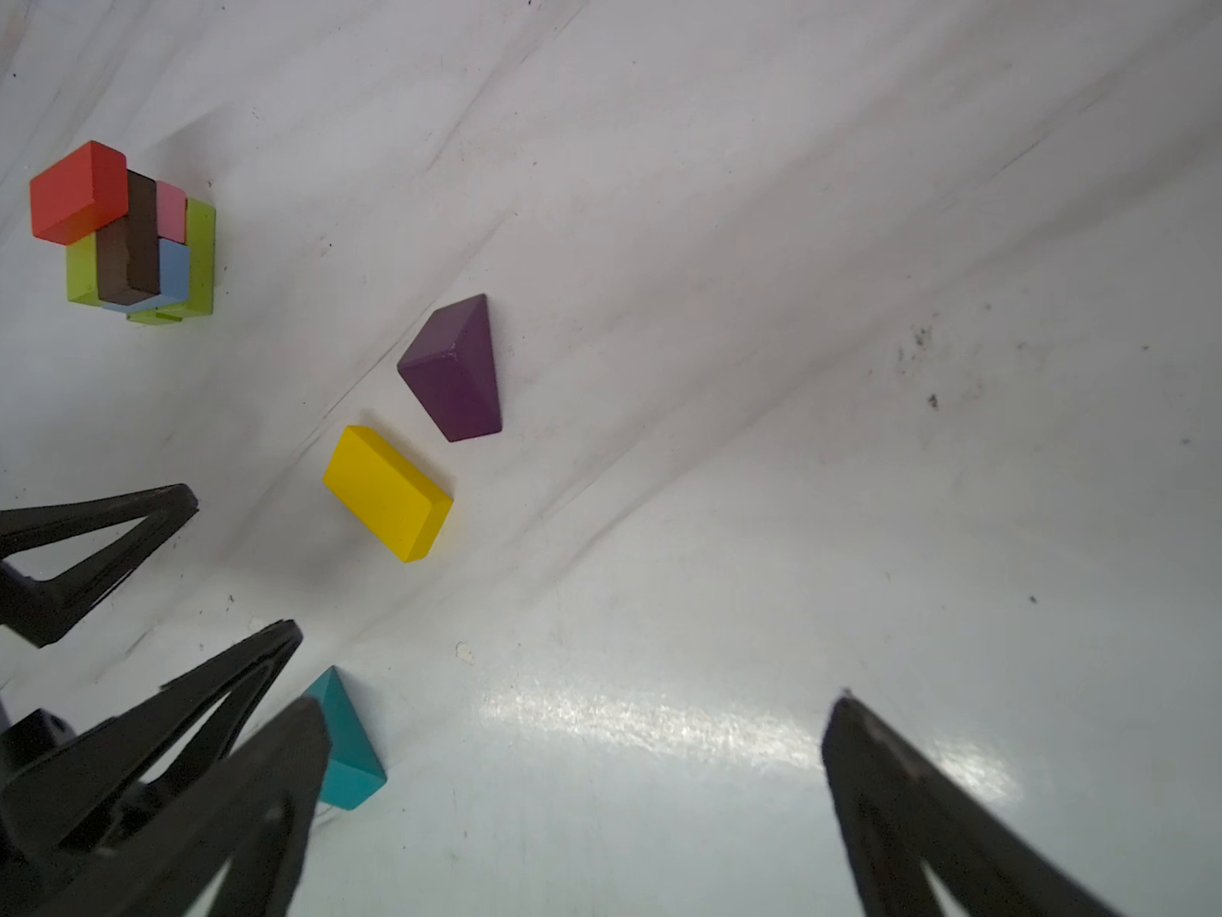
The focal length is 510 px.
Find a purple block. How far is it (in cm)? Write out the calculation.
Location: (444, 367)
Edge pixels: (401, 375), (494, 364)
Span in the image = √((494 − 401)² + (375 − 364)²) = 94 px
Physical span ≈ 3.8 cm
Distance = focal length × physical span / span in the image = 510 × 3.8 / 94 = 20.6 cm
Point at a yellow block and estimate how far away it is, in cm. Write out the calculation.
Location: (373, 479)
Edge pixels: (336, 449), (435, 537)
Span in the image = √((435 − 336)² + (537 − 449)²) = 132 px
Physical span ≈ 6.3 cm
Distance = focal length × physical span / span in the image = 510 × 6.3 / 132 = 24.3 cm
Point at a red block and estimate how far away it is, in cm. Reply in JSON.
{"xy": [78, 192], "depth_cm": 25.5}
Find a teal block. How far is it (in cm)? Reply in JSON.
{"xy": [353, 775], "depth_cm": 23.5}
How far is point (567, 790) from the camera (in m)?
0.205
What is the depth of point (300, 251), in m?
0.275
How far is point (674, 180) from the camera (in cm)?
19.3
